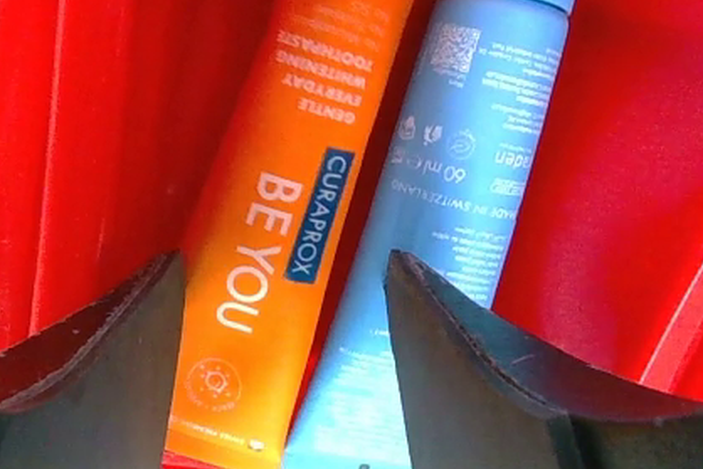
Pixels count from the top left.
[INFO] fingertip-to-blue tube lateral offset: 4 centimeters right
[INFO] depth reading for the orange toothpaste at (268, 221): 14 centimeters
